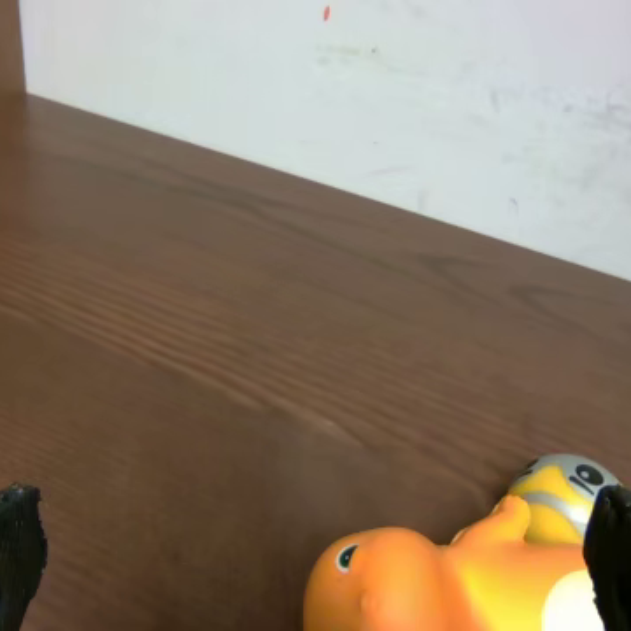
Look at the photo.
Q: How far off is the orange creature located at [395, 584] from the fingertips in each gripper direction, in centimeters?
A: 3.1 cm to the right, 9.7 cm down, 6.5 cm forward
